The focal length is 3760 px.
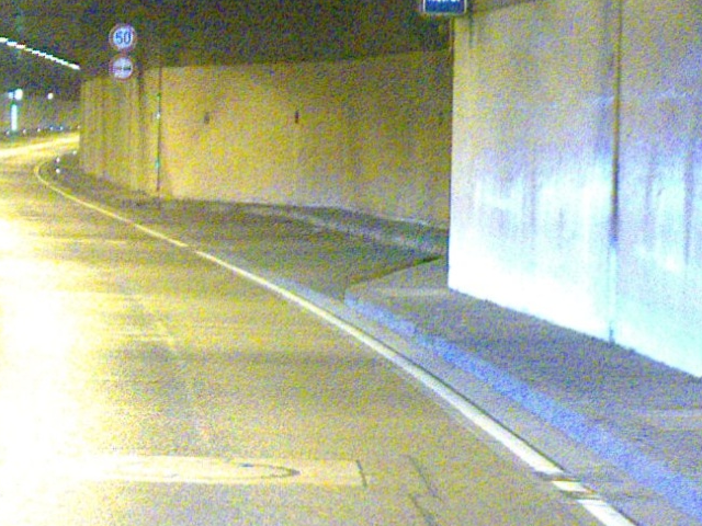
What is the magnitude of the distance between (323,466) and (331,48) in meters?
50.8

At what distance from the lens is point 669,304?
2585 cm

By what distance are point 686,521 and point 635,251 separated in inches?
476

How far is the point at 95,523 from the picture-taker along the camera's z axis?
1466 cm

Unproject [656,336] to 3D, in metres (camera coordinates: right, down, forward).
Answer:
(2.13, 0.51, 26.24)

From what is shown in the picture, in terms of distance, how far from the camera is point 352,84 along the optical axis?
67066 millimetres

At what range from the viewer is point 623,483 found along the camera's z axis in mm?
16805

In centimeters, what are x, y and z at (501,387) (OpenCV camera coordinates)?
(93, 76, 2316)

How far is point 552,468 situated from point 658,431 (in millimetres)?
826

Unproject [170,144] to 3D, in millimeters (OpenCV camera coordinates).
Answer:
(-3828, -2515, 79886)

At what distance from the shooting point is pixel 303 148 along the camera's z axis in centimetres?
6958

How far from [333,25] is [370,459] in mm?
50524

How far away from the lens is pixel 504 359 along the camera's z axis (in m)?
25.8

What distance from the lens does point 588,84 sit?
29.8m

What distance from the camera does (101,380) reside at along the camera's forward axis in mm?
22839

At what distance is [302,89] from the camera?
69.5m
